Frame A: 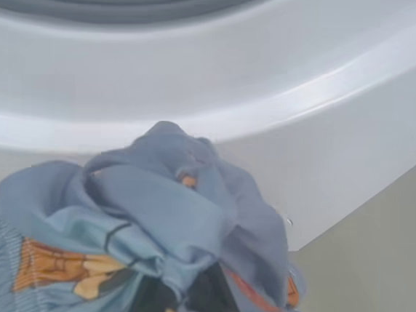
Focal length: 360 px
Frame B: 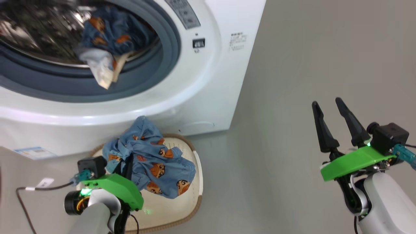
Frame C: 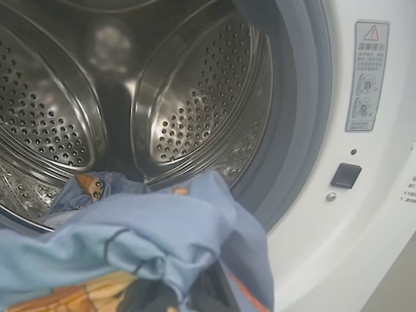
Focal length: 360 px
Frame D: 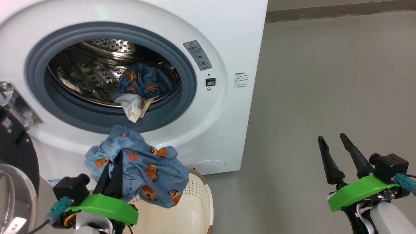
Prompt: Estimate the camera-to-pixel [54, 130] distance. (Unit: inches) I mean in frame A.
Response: 8.1 inches.

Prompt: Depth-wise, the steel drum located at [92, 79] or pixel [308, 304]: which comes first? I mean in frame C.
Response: Pixel [308, 304].

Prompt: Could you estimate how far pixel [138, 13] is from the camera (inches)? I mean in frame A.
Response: 6.5 inches.

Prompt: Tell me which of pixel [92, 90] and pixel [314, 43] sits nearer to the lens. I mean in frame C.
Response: Pixel [314, 43].

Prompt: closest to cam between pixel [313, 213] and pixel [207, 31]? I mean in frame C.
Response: Pixel [313, 213].

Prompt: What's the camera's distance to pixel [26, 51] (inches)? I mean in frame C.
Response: 21.4 inches.

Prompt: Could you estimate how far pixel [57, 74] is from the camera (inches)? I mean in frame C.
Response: 22.2 inches.

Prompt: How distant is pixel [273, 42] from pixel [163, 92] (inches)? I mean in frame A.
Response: 2.5 inches.

